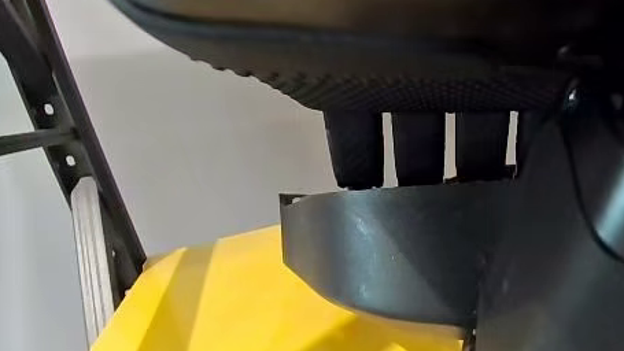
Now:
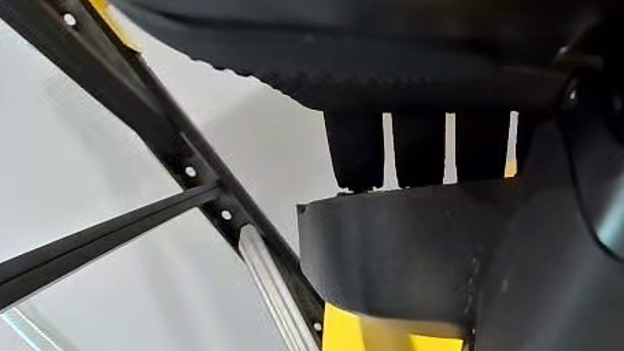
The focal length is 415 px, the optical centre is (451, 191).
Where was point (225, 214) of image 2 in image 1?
[69, 159]
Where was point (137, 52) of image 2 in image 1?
out of view
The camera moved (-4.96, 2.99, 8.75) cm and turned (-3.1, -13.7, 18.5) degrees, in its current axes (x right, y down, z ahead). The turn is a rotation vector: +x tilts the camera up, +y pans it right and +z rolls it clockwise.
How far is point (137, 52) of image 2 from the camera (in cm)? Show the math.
In image 1: out of view, so can't triangulate
Depth by eye ≈ 41.0 cm
